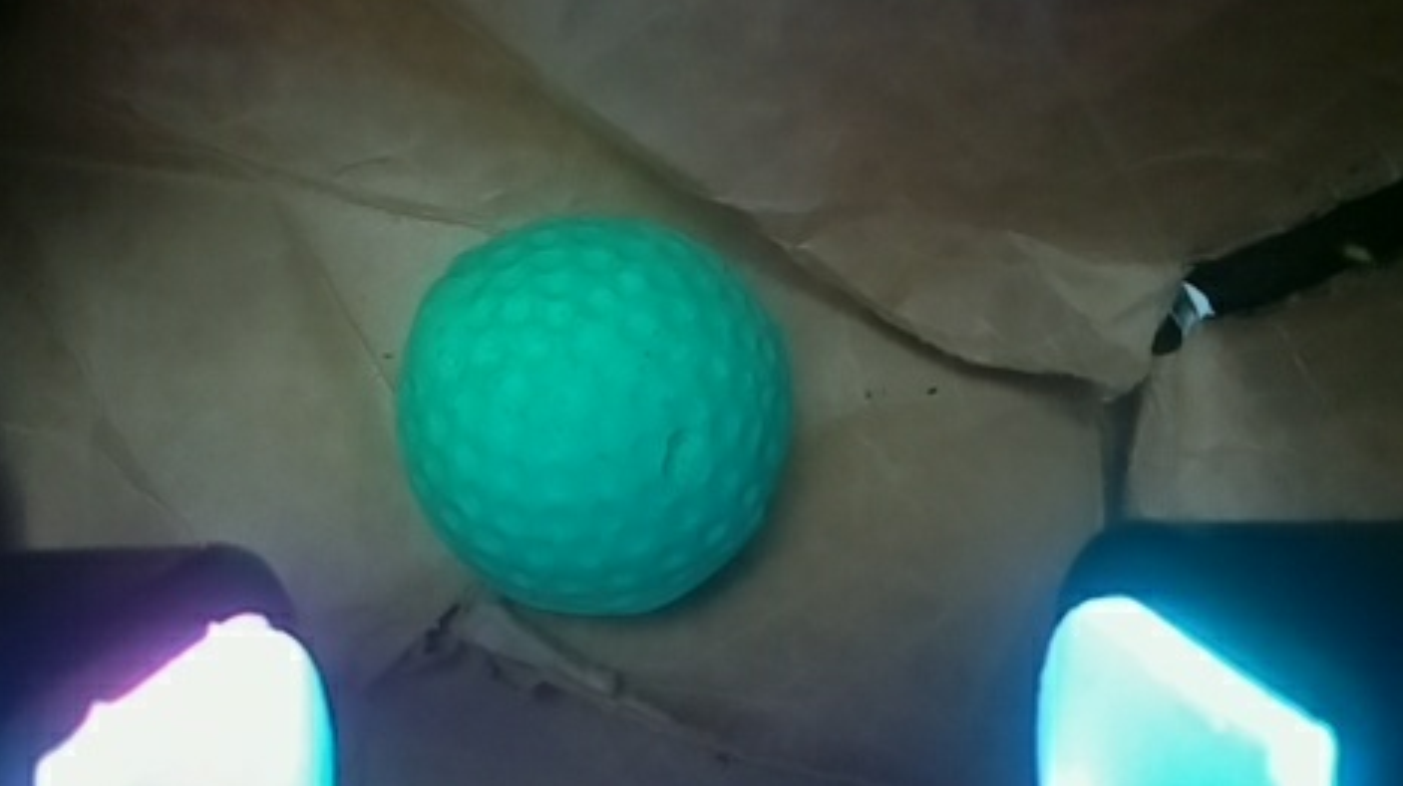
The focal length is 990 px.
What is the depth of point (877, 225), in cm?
11.0
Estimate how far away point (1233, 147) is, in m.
0.084
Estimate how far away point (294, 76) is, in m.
0.114
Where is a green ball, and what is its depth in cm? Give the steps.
Position in the image: (593, 390)
Edges: (595, 219), (595, 614)
Span in the image = 614 - 219 = 395 px
Actual span ≈ 3.6 cm
Depth = focal length * actual span / span in the image = 990 * 3.6 / 395 = 9.0 cm
